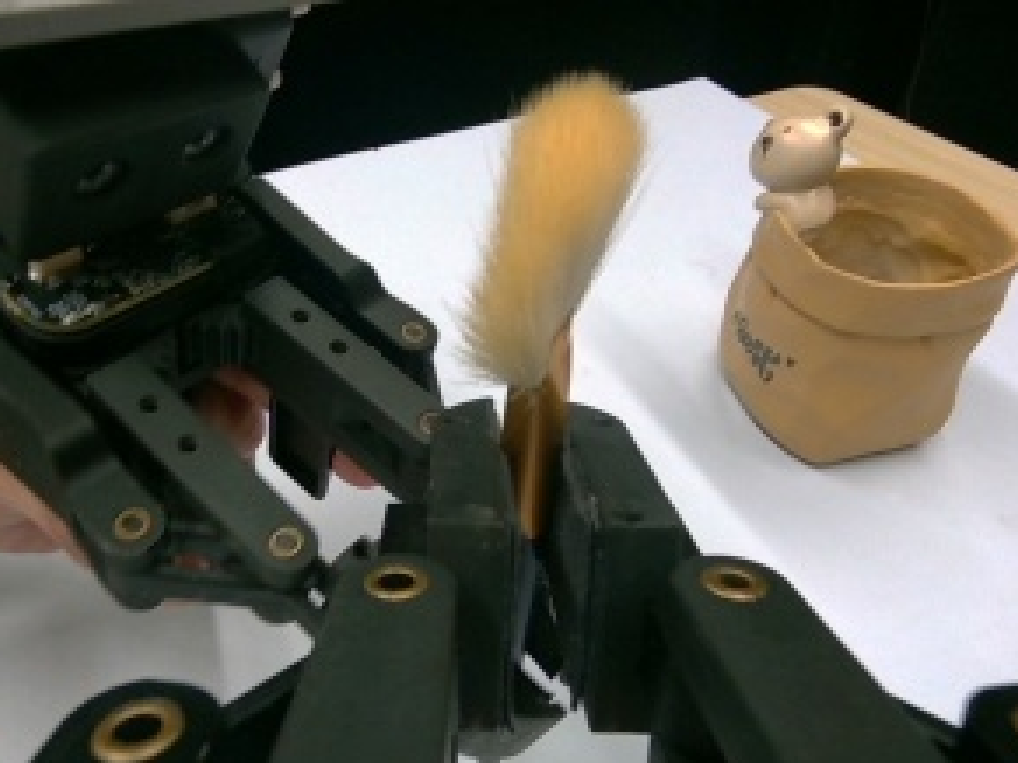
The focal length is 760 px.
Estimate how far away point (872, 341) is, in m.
0.23
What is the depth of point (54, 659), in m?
0.23
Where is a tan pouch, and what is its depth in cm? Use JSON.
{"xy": [869, 295], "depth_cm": 21.6}
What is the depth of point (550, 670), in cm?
10.4
